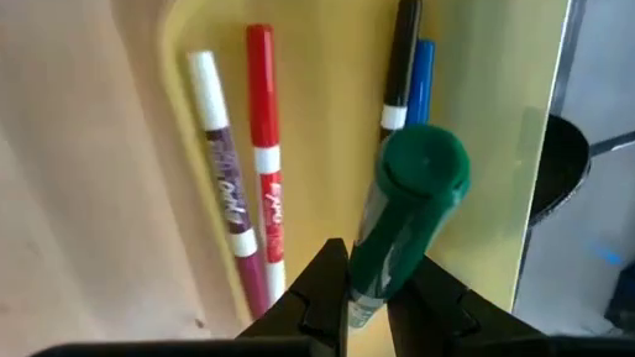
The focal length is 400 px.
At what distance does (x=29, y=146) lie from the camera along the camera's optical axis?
0.141 meters

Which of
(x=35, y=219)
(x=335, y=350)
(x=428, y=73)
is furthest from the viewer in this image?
(x=428, y=73)

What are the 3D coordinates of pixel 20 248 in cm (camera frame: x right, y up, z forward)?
(-11.2, -2.7, 15.3)

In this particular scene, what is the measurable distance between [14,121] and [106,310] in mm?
90

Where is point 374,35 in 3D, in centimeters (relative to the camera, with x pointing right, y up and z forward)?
(2.5, 6.3, 17.6)

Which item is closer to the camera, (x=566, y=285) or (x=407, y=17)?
(x=407, y=17)

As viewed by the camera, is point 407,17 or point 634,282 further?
point 634,282

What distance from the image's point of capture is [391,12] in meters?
0.175

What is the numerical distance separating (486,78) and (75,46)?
15.6 centimetres

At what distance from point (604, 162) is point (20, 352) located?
7.018 ft

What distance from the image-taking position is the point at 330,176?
0.198m

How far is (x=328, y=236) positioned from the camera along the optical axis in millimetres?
214

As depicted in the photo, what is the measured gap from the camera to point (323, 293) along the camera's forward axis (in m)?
0.073

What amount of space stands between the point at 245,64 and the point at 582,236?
232.0 centimetres

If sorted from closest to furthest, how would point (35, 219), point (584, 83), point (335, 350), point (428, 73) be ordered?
1. point (335, 350)
2. point (35, 219)
3. point (428, 73)
4. point (584, 83)

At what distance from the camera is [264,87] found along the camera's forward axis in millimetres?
156

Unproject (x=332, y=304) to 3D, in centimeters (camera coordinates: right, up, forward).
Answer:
(0.3, -2.2, 6.8)

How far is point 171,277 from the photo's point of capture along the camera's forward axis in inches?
7.36

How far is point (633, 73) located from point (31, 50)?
1966 mm

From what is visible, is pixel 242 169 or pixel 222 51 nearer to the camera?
pixel 222 51

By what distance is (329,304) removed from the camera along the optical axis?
0.068 metres

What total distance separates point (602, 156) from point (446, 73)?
1968 mm

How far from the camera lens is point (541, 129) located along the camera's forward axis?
0.161 m
